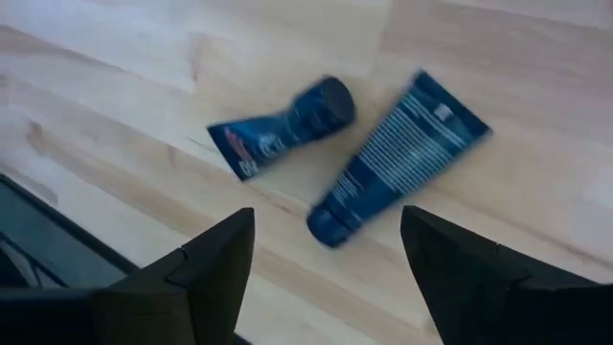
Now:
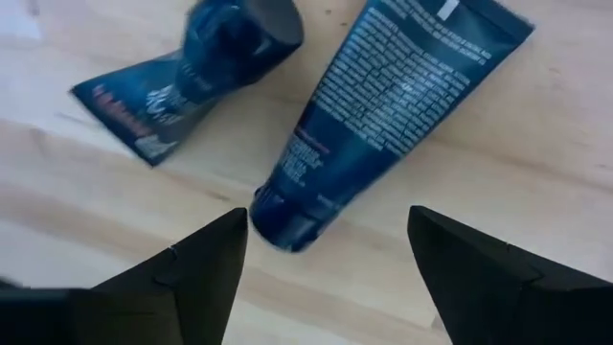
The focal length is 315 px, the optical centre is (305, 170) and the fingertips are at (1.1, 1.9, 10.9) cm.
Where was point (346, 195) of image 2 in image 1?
[368, 214]
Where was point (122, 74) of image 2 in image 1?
[244, 123]
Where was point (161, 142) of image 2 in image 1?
[255, 166]
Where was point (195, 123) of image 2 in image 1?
[281, 158]
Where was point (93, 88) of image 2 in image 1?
[224, 128]
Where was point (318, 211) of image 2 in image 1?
[351, 223]
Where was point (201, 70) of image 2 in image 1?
[296, 130]
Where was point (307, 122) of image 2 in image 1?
[352, 167]
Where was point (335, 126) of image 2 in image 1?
[368, 172]
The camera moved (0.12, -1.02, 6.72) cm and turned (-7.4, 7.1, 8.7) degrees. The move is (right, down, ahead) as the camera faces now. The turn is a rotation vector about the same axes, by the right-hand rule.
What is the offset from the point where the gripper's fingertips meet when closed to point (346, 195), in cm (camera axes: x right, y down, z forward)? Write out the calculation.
In image 1: (368, 214)
Lens distortion: small
Corrected for the turn = (368, 214) rotated by (7.4, -7.1, -8.7) degrees = (331, 166)
Disparity in y = 166 - 195 = -29 px
Pixels from centre = 166 - 170 = -4 px
Depth = (focal length * move down - pixels from centre * move ahead) / disparity = (315 * (-1.02) - (-4) * 6.72) / (-29) = (-321.3 - (-26.88)) / (-29) = -294.42 / (-29) = 10.2 cm
Right of the camera = (x - centre x) * depth / focal length = (346 - 305) * 10.2 / 315 = 1.3 cm
Down from the camera = (y - centre y) * depth / focal length = (195 - 170) * 10.2 / 315 = 0.8 cm
From the fingertips = (right, down, depth) - fingertips = (1.3, 0.8, 10.2) - (1.1, 1.9, 10.9) = (0.2, -1.1, -0.7) cm
Between the fingers? maybe
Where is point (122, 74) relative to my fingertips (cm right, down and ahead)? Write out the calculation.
In image 1: (244, 123)
Lens distortion: small
Corrected for the turn = (244, 123) rotated by (7.4, -7.1, -8.7) degrees = (190, 92)
Disparity in x = 190 - 122 = 68 px
Pixels from centre = 190 - 305 = -115 px
Depth = (focal length * move right - pixels from centre * move ahead) / disparity = (315 * 0.12 - (-115) * 6.72) / 68 = (37.8 - (-772.8)) / 68 = 810.6 / 68 = 11.9 cm
Right of the camera = (x - centre x) * depth / focal length = (122 - 305) * 11.9 / 315 = -6.9 cm
Down from the camera = (y - centre y) * depth / focal length = (74 - 170) * 11.9 / 315 = -3.6 cm
From the fingertips = (right, down, depth) - fingertips = (-6.9, -3.6, 11.9) - (1.1, 1.9, 10.9) = (-8.0, -5.5, 1.0) cm
Between the fingers? no
